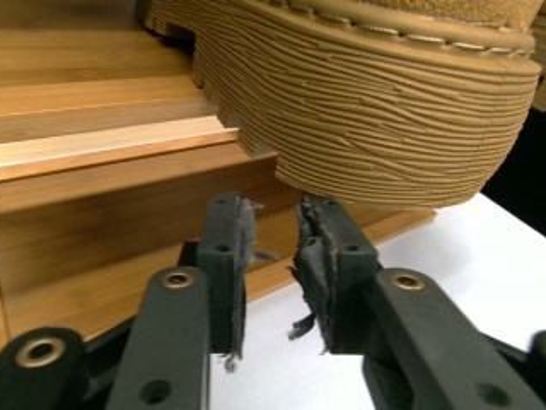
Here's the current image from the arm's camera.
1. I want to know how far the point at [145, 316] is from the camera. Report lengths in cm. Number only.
6.1
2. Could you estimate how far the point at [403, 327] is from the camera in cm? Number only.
6.3
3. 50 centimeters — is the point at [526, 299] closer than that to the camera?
yes
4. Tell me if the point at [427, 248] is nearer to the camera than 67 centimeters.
yes
